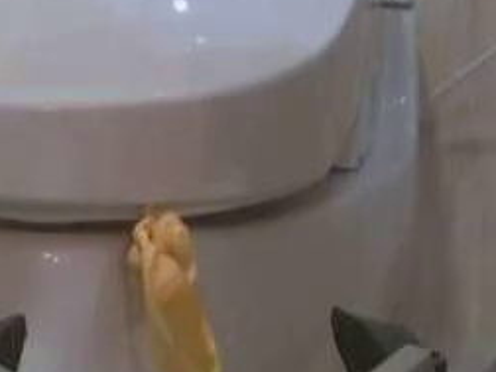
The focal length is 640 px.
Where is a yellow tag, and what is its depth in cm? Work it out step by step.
Pixel: (172, 296)
Endpoints: (141, 311), (199, 298)
Apparent size = sqrt((199 - 141)^2 + (311 - 298)^2) = 59 px
Physical size ≈ 2.9 cm
Distance from the camera = focal length * physical size / apparent size = 640 * 2.9 / 59 = 31.5 cm
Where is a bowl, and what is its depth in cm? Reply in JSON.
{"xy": [75, 296], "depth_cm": 31.5}
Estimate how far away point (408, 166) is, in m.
0.69
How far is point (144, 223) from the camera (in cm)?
31.6
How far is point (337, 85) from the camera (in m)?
0.43
